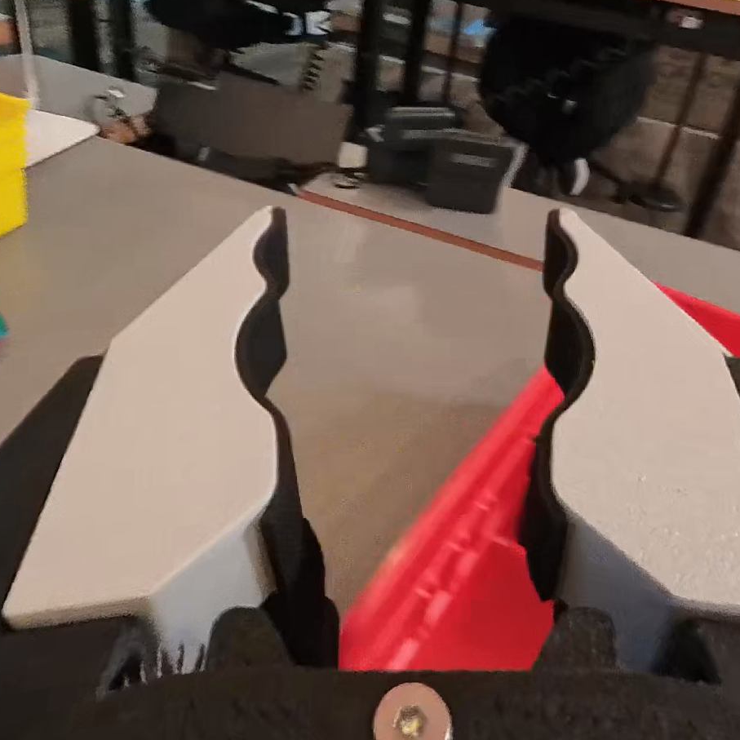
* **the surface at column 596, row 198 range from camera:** 255.3 cm
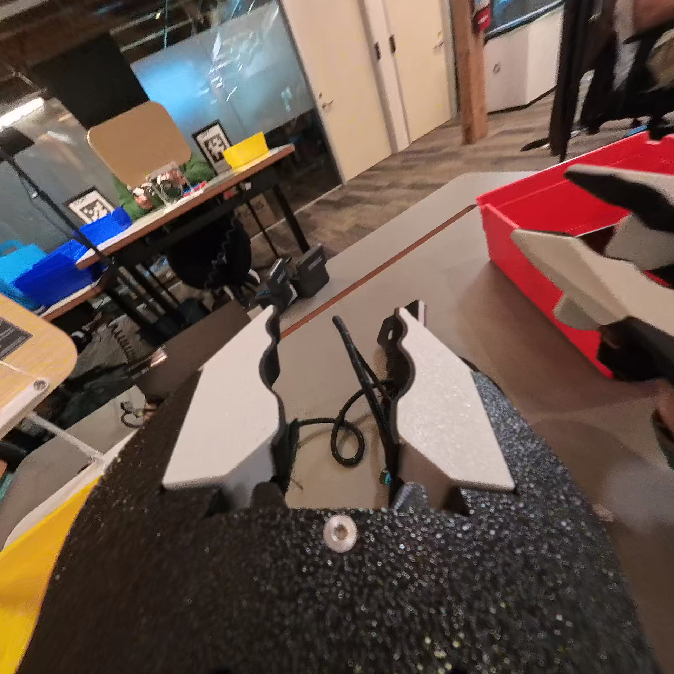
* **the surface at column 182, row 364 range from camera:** 57.2 cm
